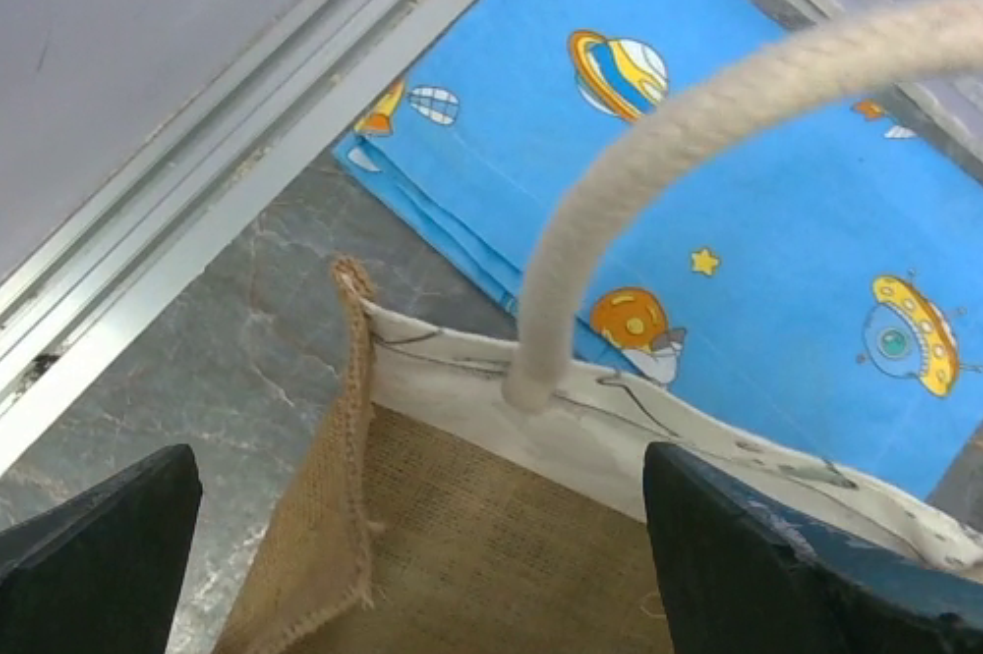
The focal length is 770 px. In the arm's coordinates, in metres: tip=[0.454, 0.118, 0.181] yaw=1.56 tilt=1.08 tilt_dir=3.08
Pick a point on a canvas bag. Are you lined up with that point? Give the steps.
Canvas bag: pixel (449, 590)
Where the gripper would land, going straight down: (385, 494)
Offset right in the image ≈ 0.024 m
Offset up in the image ≈ -0.038 m
Image right, in the arm's axes = (cos(yaw), sin(yaw)) = (cos(1.56), sin(1.56)) = (0.011, 1.000)
Image up, in the arm's axes = (-sin(yaw), cos(yaw)) = (-1.000, 0.011)
Move = offset right · image right + offset up · image up = 0.024 · (0.011, 1.000) + (-0.038) · (-1.000, 0.011) = (0.038, 0.024) m
Target = tip + move = (0.454, 0.118) + (0.038, 0.024) = (0.492, 0.142) m
Length of the move = √(0.038² + 0.024²) = 0.045 m
Lined up (within 0.02 m)? 0.045 ≥ 0.02, so no
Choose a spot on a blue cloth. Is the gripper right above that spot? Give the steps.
Blue cloth: pixel (830, 266)
Where the gripper would land, going straight down: (385, 494)
Offset right in the image ≈ 0.192 m
Offset up in the image ≈ 0.096 m
Image right, in the arm's axes = (cos(yaw), sin(yaw)) = (cos(1.56), sin(1.56)) = (0.011, 1.000)
Image up, in the arm's axes = (-sin(yaw), cos(yaw)) = (-1.000, 0.011)
Move = offset right · image right + offset up · image up = 0.192 · (0.011, 1.000) + 0.096 · (-1.000, 0.011) = (-0.094, 0.193) m
Target = tip + move = (0.454, 0.118) + (-0.094, 0.193) = (0.360, 0.311) m
Length of the move = √((-0.094)² + 0.193²) = 0.215 m
Lined up (within 0.02 m)? 0.215 ≥ 0.02, so no
